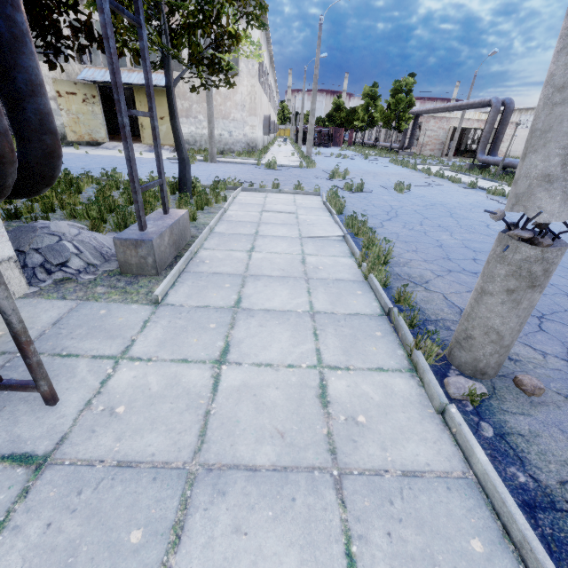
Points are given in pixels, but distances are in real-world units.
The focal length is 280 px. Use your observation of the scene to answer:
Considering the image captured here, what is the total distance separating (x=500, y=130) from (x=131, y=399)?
29.6 m

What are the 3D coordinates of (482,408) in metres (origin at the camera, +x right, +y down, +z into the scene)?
(1.79, 1.13, 2.56)

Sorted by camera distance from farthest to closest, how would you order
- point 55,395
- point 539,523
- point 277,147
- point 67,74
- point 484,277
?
point 277,147 → point 67,74 → point 484,277 → point 55,395 → point 539,523

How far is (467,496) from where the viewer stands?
1920 millimetres

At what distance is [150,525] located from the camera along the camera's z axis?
168 cm

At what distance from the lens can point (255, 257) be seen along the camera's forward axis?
17.2ft

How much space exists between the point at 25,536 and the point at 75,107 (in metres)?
27.6

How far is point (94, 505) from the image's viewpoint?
1.75 metres

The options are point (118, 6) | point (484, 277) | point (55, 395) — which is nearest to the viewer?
point (55, 395)

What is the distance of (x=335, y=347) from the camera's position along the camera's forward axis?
318 centimetres

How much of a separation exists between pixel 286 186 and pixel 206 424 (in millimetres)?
11138

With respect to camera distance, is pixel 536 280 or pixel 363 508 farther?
pixel 536 280

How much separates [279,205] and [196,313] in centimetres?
611

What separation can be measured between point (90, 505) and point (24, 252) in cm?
396

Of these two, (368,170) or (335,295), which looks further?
(368,170)

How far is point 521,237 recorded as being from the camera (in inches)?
91.0

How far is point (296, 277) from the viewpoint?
4645 mm

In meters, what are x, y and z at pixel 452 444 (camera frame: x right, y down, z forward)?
(1.33, 1.27, 2.25)

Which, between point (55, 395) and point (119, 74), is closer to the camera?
point (55, 395)

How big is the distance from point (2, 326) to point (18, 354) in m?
0.66

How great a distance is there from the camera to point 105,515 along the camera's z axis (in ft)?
5.61

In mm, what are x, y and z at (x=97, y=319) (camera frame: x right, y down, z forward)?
(-2206, 424, 3354)

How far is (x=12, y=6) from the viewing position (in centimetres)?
383
